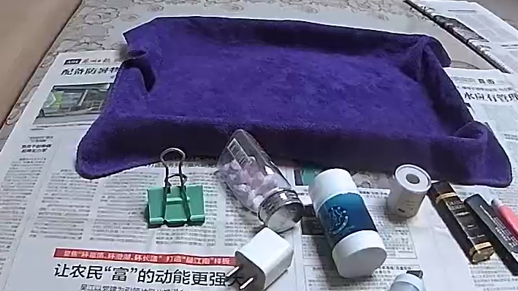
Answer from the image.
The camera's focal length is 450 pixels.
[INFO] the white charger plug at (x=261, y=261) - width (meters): 0.03
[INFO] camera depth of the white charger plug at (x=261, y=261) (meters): 0.28
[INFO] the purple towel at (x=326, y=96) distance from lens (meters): 0.44
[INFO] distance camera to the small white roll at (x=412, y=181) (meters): 0.33
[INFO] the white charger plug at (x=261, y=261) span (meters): 0.05
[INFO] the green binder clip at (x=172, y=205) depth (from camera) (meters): 0.33
